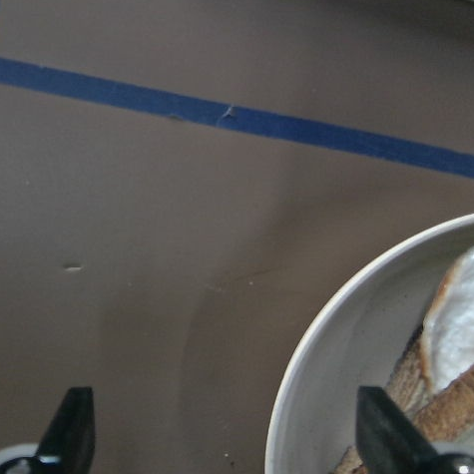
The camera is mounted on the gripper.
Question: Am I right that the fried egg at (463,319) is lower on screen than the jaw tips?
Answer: No.

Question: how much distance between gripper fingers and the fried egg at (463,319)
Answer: About 10.2 centimeters straight-line.

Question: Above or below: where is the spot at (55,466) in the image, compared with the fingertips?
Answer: In the image, the spot at (55,466) is below the fingertips.

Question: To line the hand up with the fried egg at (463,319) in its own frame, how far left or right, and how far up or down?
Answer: Move 9.7 centimeters right and 2.2 centimeters up.

